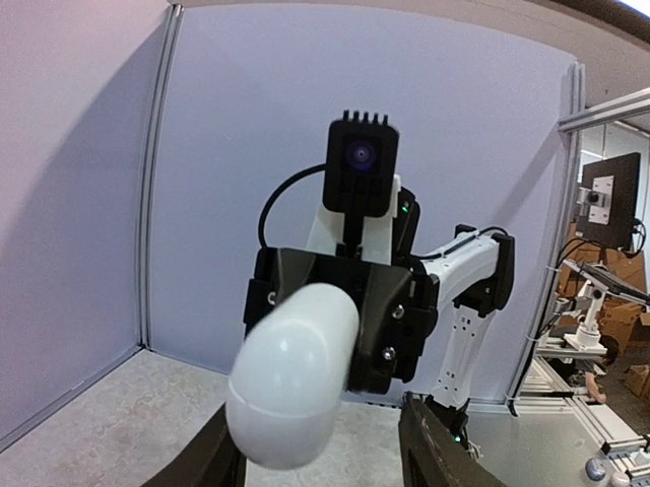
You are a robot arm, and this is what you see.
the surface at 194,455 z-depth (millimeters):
63
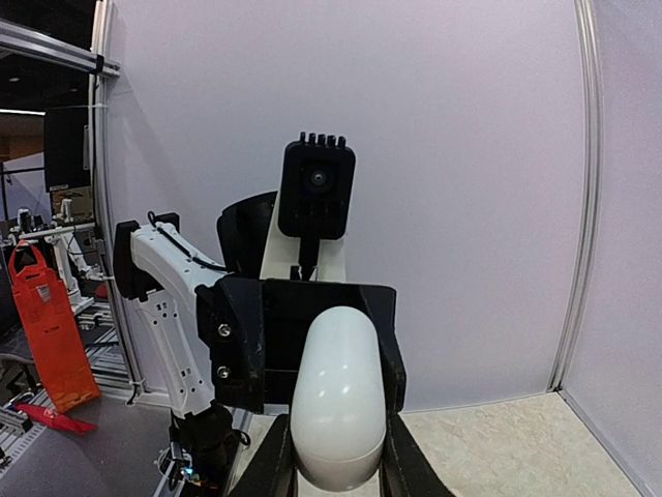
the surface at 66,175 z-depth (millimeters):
678
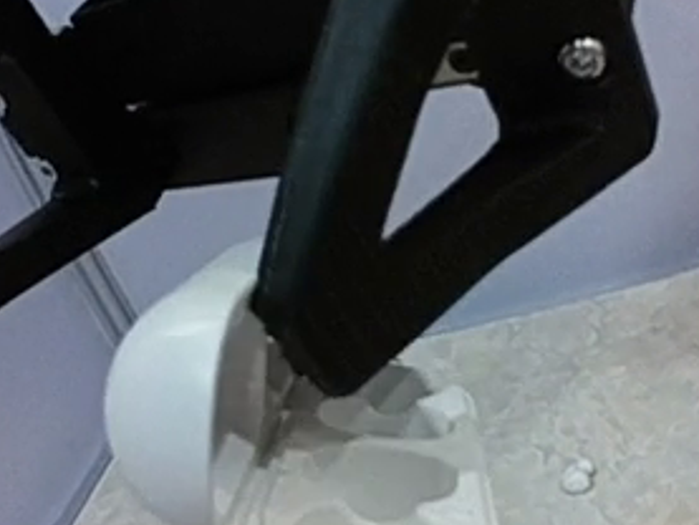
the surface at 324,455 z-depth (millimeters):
85
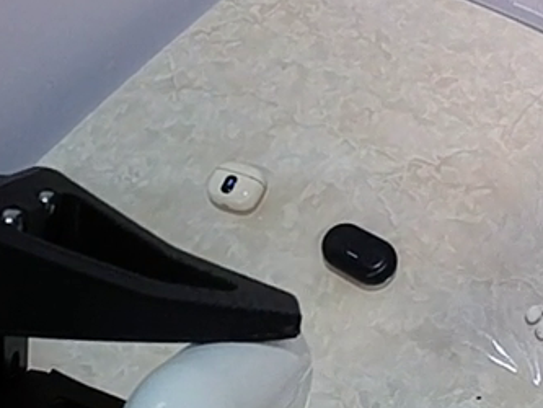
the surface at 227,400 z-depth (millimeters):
97
